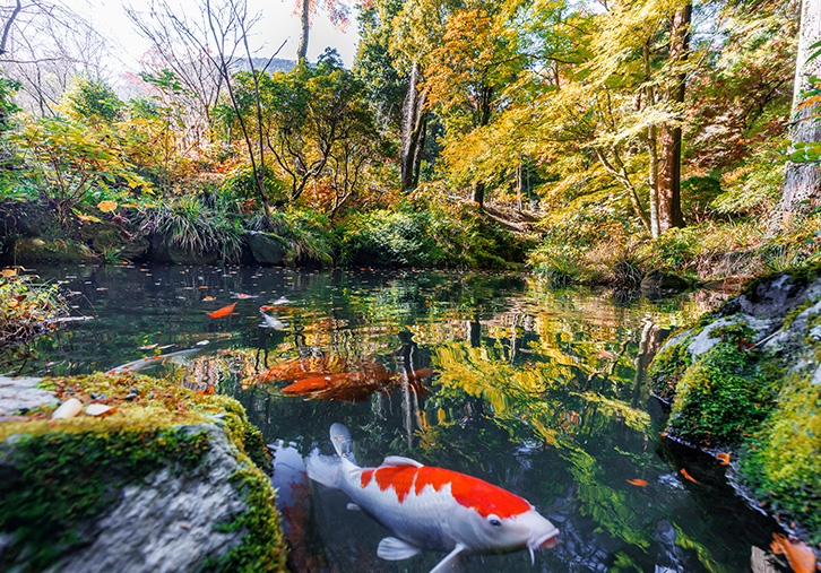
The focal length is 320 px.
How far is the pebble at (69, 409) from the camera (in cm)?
79.3
